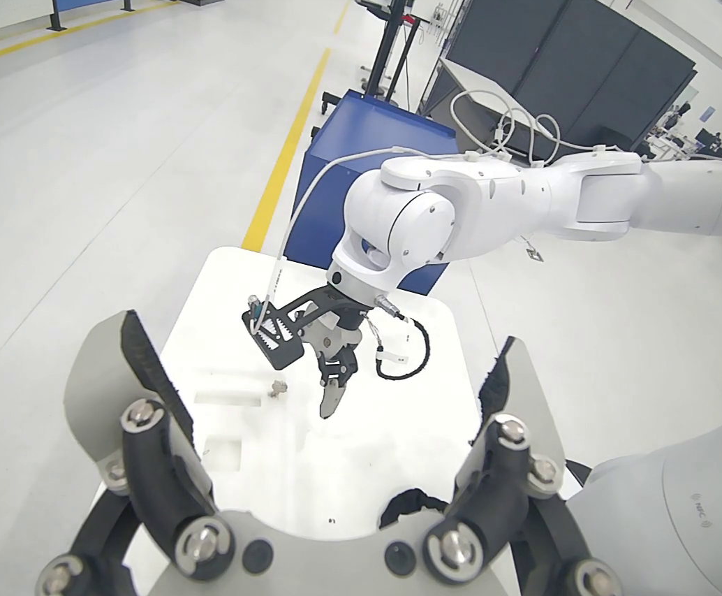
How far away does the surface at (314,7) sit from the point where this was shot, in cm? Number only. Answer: 604.5
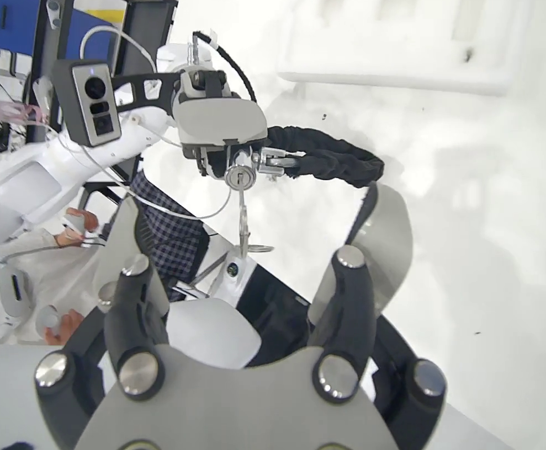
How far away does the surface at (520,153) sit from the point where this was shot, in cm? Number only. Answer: 29.7
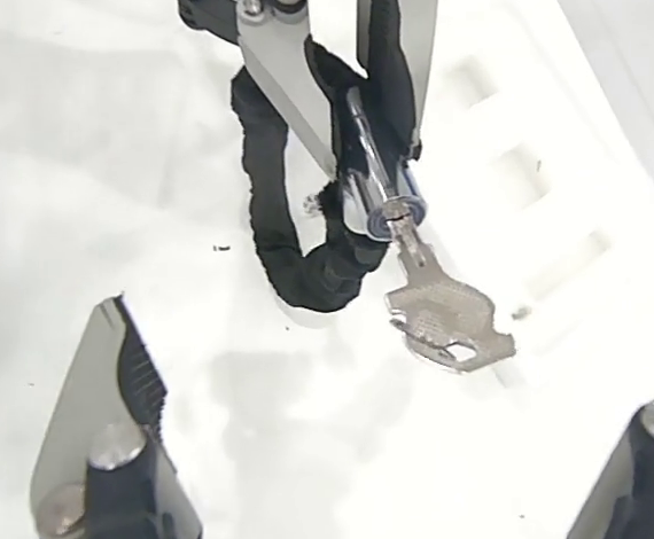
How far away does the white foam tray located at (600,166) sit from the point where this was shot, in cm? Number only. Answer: 45.7
